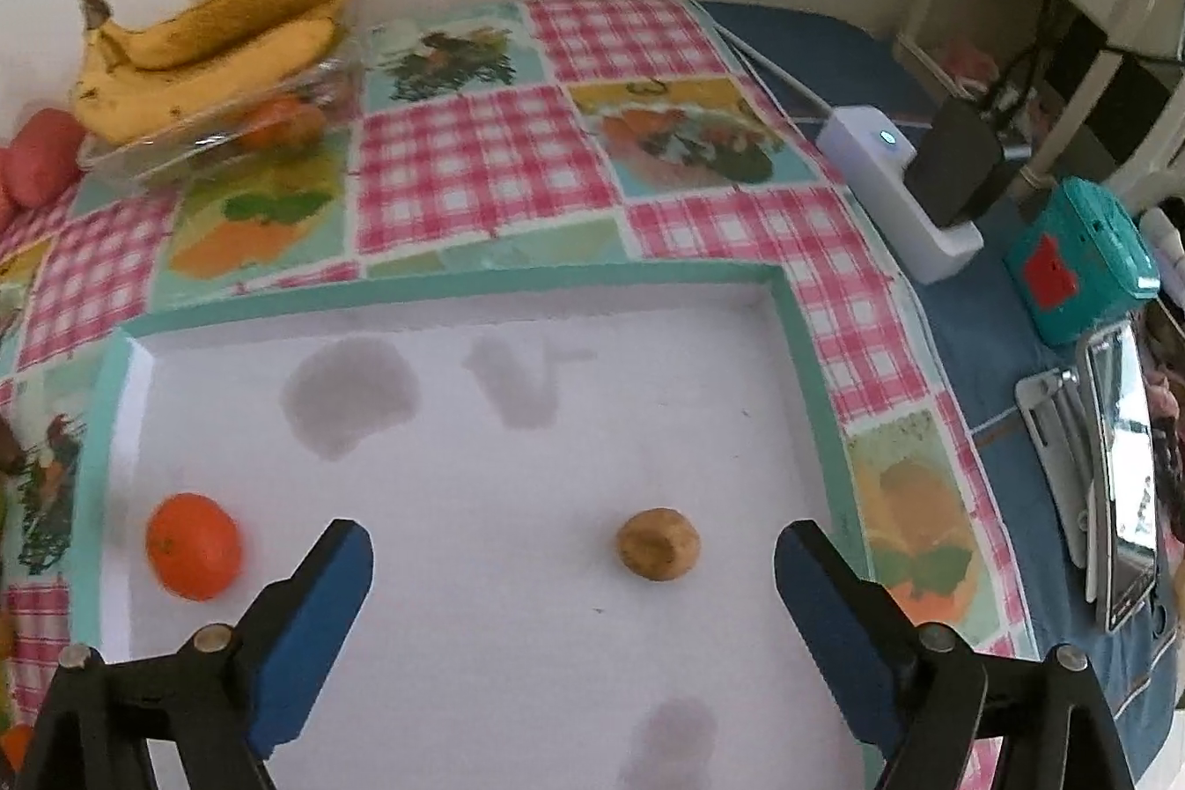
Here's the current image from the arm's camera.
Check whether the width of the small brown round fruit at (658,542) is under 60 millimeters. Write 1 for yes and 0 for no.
1
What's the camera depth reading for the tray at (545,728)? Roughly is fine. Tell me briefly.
155 millimeters from the camera.
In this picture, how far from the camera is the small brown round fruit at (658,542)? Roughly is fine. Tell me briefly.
Roughly 164 millimeters.
